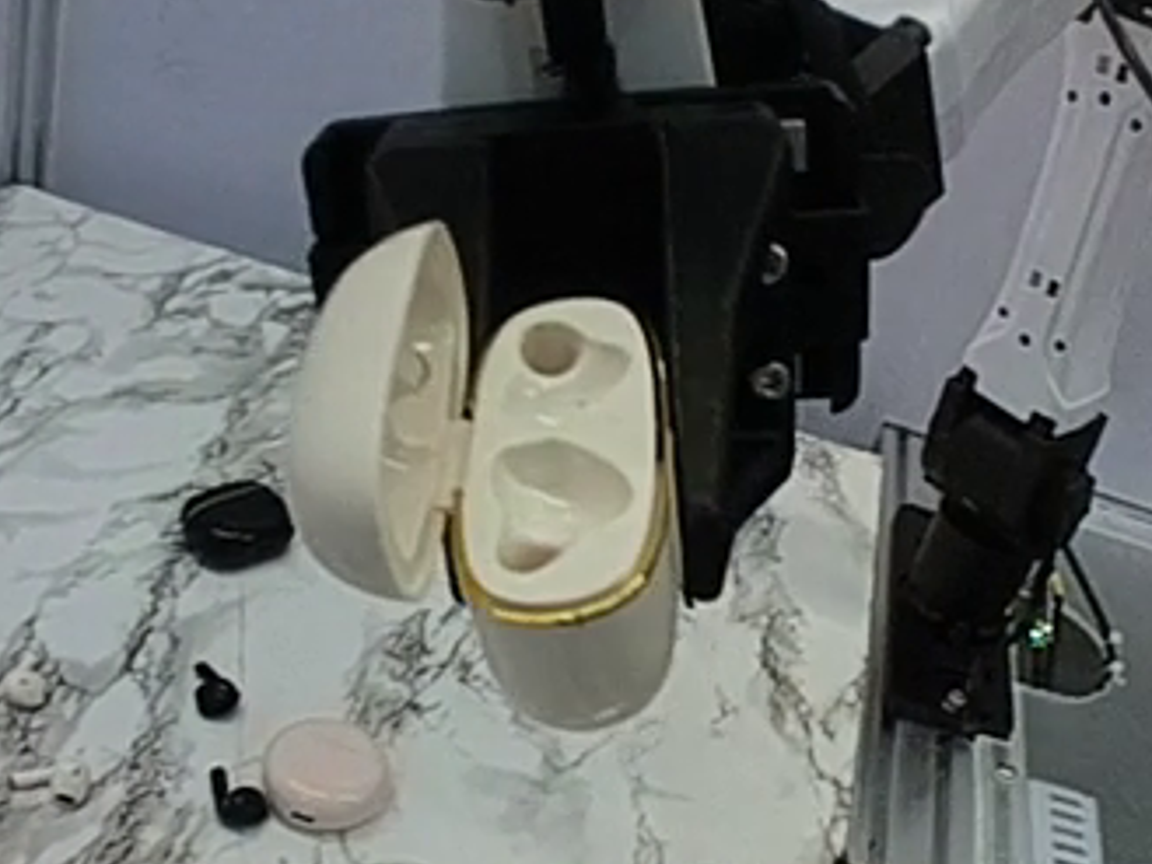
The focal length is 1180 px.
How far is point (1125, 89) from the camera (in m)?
0.449
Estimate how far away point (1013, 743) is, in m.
0.523
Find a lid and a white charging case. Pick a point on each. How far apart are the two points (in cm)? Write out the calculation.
Lid: at (372, 459), depth ≈ 11.2 cm
White charging case: at (530, 473), depth ≈ 12.7 cm
Difference in the image plane ≈ 1.6 cm
Depth difference = 12.7 − 11.2 = 1.5 cm
Distance = √(difference in the image plane² + depth difference²) = √(1.6² + 1.5²) = 2.2 cm
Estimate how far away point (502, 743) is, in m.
0.475
